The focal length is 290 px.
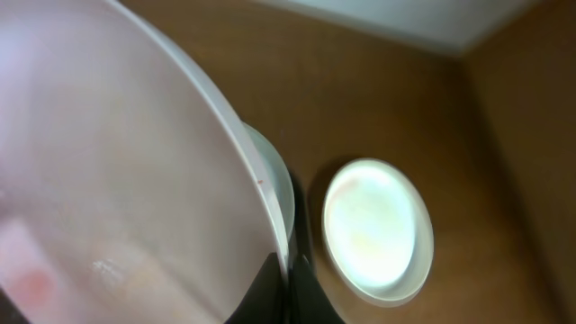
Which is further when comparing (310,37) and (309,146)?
(310,37)

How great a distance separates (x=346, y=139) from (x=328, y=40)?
7.84 inches

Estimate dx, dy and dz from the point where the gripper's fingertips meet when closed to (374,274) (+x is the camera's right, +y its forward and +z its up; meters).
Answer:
(0.117, 0.285, -0.113)

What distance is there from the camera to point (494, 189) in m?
0.575

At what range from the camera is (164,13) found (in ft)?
1.301

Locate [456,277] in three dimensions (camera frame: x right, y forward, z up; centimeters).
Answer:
(26.3, 44.5, -17.9)

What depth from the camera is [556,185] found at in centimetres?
53.6

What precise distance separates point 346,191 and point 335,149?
0.066 meters

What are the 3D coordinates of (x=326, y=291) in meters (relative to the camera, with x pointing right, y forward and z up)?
(0.049, 0.346, -0.155)

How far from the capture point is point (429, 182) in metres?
0.499

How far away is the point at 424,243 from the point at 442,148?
0.698ft

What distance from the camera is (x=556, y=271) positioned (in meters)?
0.537

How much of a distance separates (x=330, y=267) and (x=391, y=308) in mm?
101

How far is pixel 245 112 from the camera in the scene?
1.286 ft

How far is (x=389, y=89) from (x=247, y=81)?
28.4 cm

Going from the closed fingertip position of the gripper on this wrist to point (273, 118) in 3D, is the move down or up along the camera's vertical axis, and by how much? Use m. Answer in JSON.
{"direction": "up", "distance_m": 0.094}

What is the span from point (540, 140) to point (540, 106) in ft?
0.217

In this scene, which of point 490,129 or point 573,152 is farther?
point 490,129

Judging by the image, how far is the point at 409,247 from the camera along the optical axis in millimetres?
422

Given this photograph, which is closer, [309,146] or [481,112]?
[309,146]

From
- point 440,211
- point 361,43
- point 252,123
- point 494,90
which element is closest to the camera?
point 252,123

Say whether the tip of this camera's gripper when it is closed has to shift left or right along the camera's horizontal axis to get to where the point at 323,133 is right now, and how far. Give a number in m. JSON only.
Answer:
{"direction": "right", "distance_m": 0.057}

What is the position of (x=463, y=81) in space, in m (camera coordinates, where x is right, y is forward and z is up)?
(0.419, 0.683, 0.187)

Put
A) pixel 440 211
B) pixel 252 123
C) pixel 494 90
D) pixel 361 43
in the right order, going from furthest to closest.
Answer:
pixel 494 90
pixel 361 43
pixel 440 211
pixel 252 123

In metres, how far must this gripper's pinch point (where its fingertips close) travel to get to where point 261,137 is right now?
0.268

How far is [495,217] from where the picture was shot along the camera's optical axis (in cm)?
54.3

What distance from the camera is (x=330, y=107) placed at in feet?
1.526
